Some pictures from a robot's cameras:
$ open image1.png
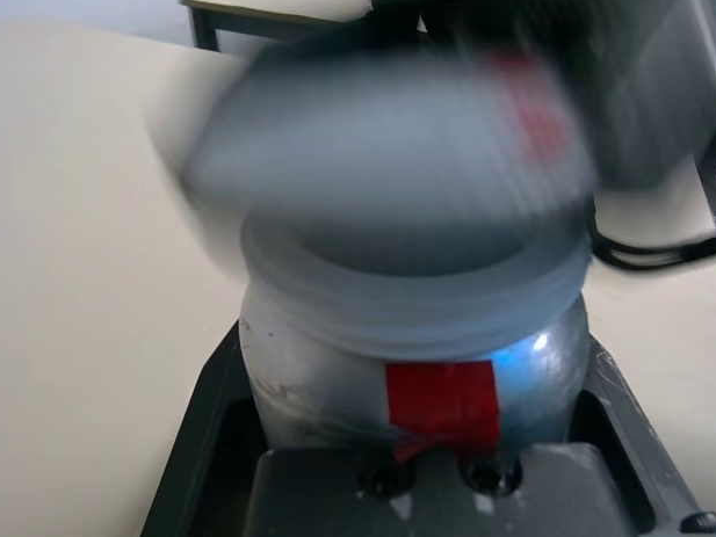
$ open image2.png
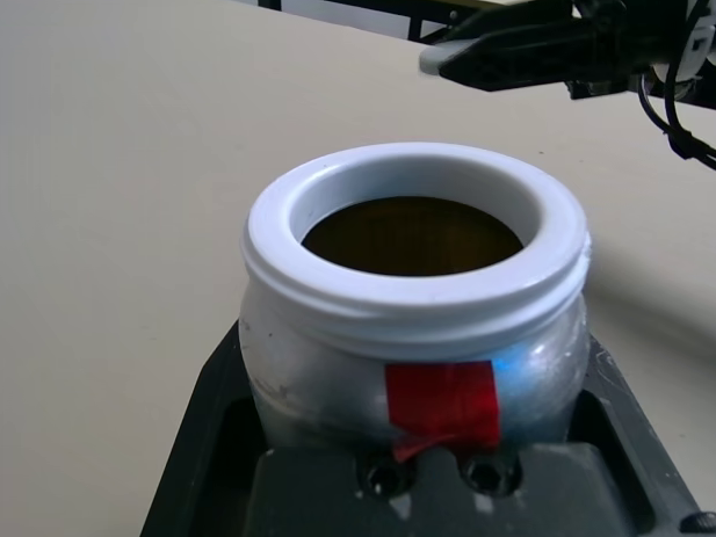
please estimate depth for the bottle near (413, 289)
0.064 metres
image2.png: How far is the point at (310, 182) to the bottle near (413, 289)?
0.037 metres
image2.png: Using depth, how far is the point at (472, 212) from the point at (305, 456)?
0.059 metres
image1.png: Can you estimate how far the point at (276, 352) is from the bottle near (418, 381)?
0.023 metres
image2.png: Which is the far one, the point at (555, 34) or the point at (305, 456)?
the point at (555, 34)
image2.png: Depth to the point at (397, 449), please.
0.063 metres
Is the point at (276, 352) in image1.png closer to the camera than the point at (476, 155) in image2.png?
yes
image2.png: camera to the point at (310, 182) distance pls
0.090 metres
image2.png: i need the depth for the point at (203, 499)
0.066 metres
